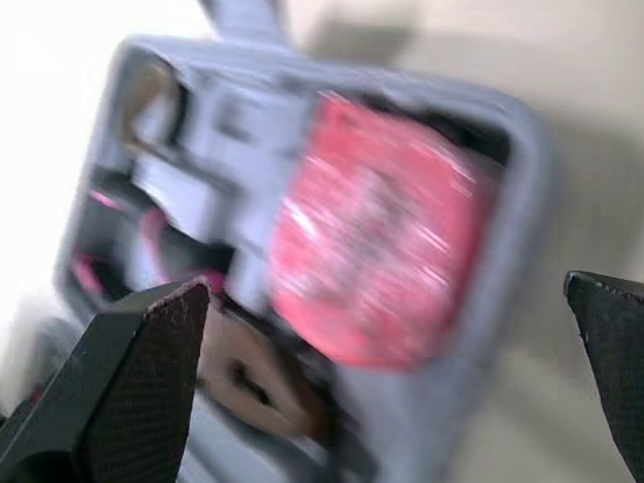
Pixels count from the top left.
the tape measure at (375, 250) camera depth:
11.8 centimetres
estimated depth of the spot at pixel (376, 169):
11.9 centimetres
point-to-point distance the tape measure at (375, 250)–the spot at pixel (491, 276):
2.7 centimetres
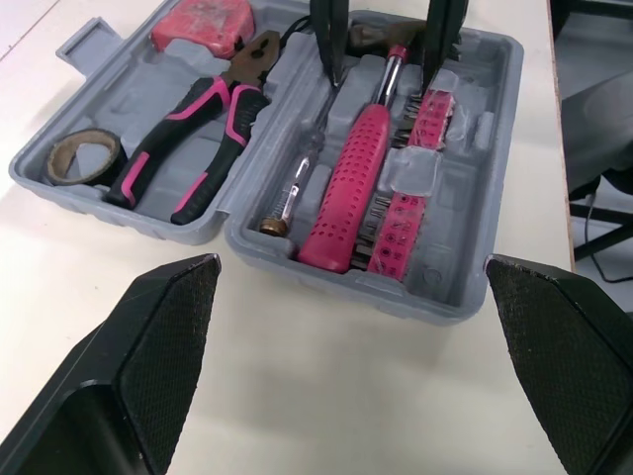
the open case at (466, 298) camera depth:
16.5 centimetres
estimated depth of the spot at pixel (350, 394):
16.3 centimetres
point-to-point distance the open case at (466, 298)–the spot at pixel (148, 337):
13.6 centimetres
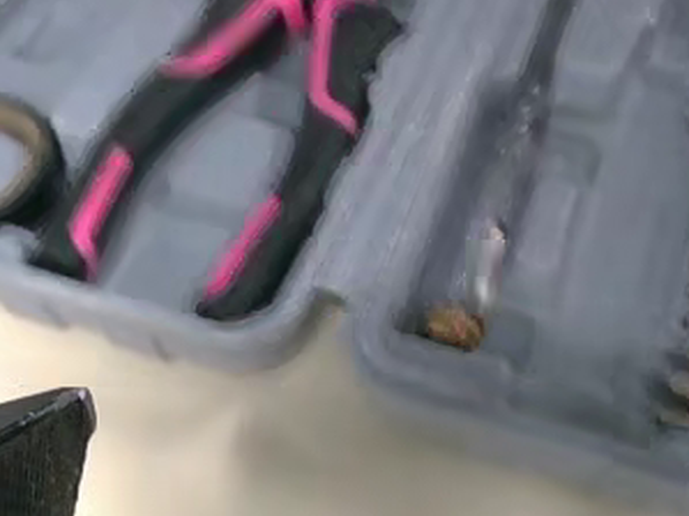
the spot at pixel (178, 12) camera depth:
24.3 centimetres
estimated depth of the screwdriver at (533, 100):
21.7 centimetres
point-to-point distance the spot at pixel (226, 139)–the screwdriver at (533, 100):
7.2 centimetres
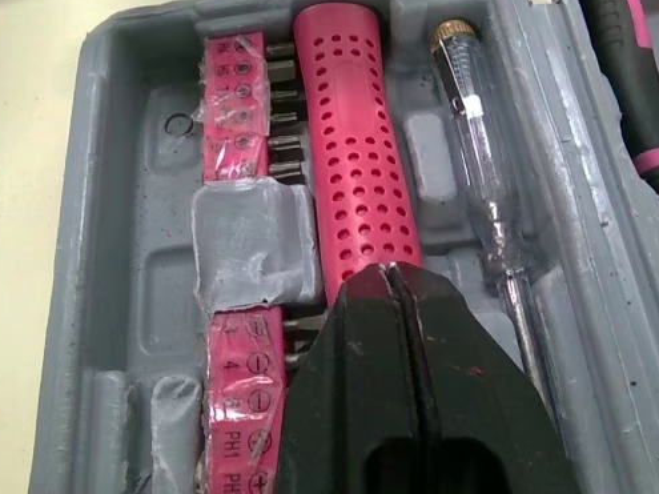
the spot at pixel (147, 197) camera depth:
13.5 centimetres
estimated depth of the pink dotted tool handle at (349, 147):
12.1 centimetres
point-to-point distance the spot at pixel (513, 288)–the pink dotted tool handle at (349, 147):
4.8 centimetres
